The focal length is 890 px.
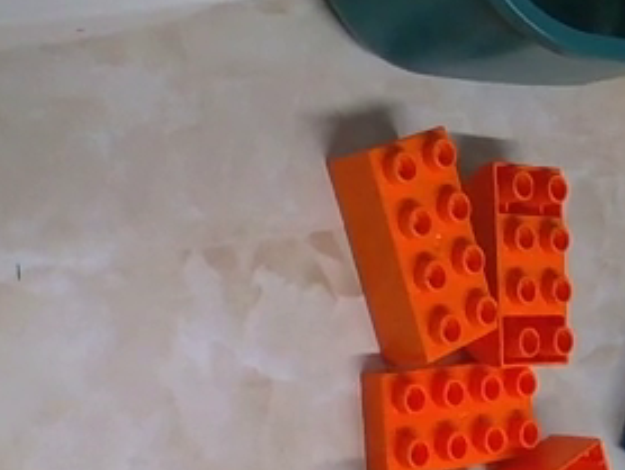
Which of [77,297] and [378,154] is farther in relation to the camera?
[378,154]

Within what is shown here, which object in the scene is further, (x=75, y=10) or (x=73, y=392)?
(x=73, y=392)

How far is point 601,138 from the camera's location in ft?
1.152

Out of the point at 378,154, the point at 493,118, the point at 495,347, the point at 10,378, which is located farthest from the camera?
the point at 493,118

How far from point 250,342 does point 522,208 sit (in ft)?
0.344

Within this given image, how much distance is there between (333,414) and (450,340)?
40 mm

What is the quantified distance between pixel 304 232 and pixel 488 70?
0.241ft

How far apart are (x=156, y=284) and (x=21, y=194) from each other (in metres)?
0.043

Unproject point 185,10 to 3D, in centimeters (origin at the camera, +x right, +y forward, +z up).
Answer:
(-2.5, 17.4, 4.3)

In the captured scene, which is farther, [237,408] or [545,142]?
[545,142]

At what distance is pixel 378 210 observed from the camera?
0.258 metres

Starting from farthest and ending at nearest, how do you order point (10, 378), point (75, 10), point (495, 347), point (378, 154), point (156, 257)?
point (495, 347)
point (378, 154)
point (156, 257)
point (10, 378)
point (75, 10)

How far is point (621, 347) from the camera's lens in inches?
13.63

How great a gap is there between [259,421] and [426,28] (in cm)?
11.6

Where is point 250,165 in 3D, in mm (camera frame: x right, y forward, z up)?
(-18, 253, 19)

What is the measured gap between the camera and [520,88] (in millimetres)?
327

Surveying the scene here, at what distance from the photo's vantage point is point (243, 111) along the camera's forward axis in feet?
0.831

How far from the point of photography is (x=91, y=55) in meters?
0.226

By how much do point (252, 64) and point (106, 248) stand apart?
71 millimetres

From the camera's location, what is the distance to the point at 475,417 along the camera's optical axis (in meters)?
0.282

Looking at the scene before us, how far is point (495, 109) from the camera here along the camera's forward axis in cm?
31.7

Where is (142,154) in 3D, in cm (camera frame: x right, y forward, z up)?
(-4.5, 23.2, 2.1)

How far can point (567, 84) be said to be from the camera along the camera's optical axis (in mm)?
310
